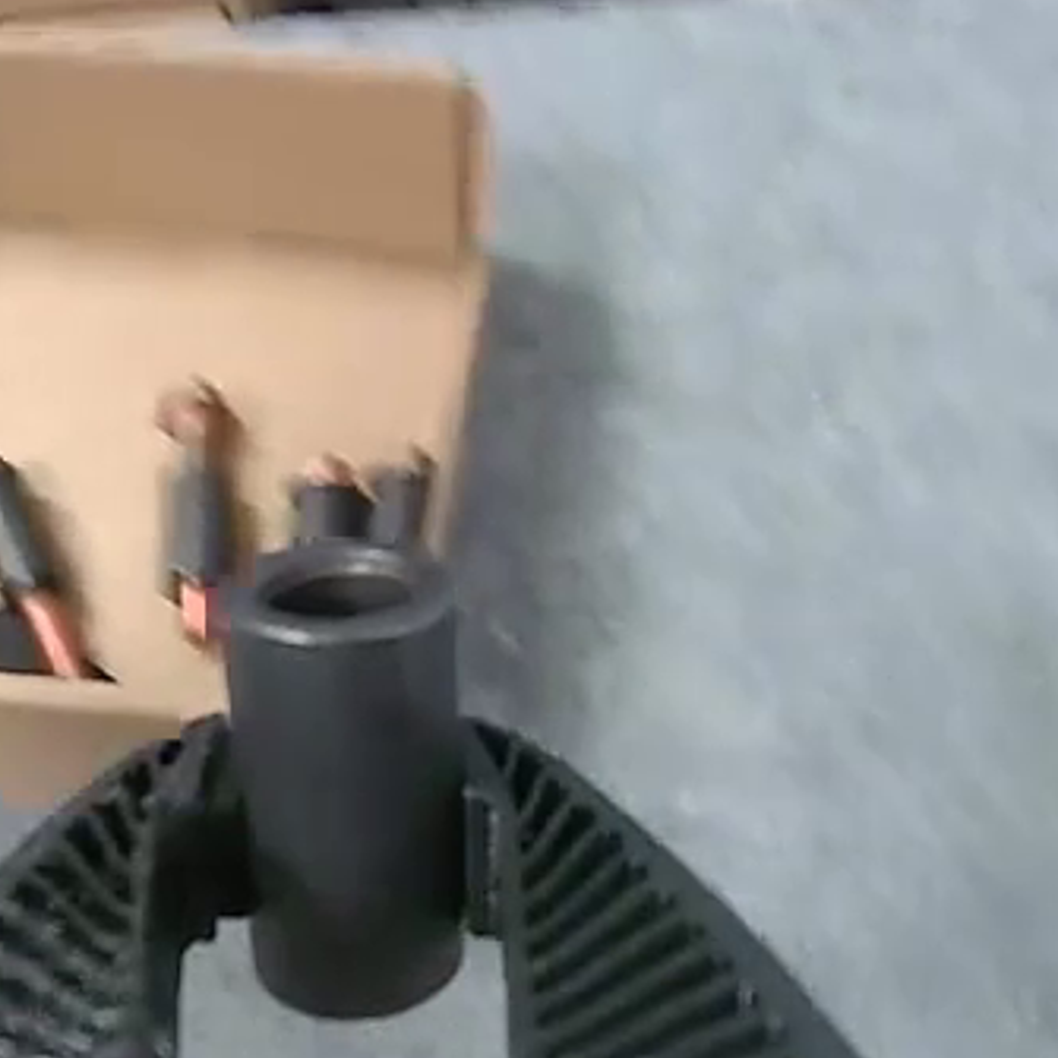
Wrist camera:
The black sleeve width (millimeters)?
20 mm
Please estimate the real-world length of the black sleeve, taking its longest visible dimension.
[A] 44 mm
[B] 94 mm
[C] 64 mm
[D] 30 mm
[A] 44 mm
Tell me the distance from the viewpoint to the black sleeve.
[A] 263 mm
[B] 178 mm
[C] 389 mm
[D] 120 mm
[D] 120 mm
